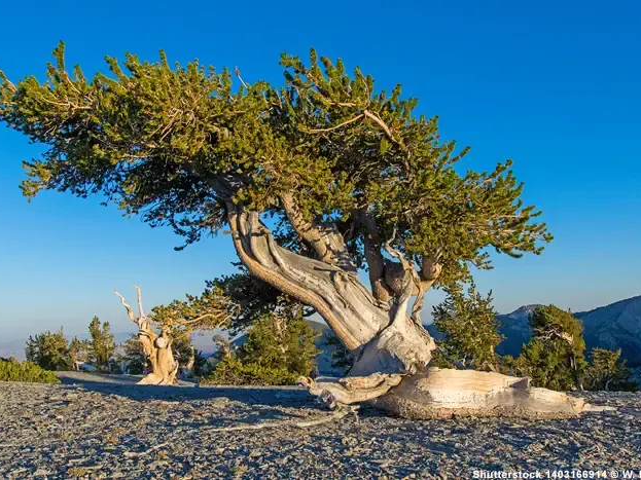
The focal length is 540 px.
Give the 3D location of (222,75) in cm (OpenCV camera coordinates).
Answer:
(-202, -341, 1121)

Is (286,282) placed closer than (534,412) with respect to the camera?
No

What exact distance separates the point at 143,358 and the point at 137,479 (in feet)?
135

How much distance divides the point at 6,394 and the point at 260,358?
16010mm

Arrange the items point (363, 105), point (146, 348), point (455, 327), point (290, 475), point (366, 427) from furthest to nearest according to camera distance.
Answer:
1. point (455, 327)
2. point (146, 348)
3. point (363, 105)
4. point (366, 427)
5. point (290, 475)

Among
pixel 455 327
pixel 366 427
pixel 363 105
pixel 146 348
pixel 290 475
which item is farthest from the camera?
pixel 455 327

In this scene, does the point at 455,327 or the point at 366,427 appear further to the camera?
the point at 455,327

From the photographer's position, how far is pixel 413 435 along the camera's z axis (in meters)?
8.02

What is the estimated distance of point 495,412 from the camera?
9898 millimetres

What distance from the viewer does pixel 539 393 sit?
32.3 ft

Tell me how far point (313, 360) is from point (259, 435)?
26686mm

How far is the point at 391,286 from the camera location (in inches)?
509

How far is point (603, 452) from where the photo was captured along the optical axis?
263 inches

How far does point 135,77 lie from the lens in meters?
10.3

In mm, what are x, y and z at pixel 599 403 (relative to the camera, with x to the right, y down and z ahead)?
(5865, 3442, 11523)

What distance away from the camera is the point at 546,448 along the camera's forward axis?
6940 millimetres

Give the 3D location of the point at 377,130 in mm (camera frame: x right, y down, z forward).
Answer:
(1163, -2265, 11197)

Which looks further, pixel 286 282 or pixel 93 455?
pixel 286 282

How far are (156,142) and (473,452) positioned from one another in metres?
8.71

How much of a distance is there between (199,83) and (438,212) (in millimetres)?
5514

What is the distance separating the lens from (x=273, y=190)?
11.7 meters

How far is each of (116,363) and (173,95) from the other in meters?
39.8

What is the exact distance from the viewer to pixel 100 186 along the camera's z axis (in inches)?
563
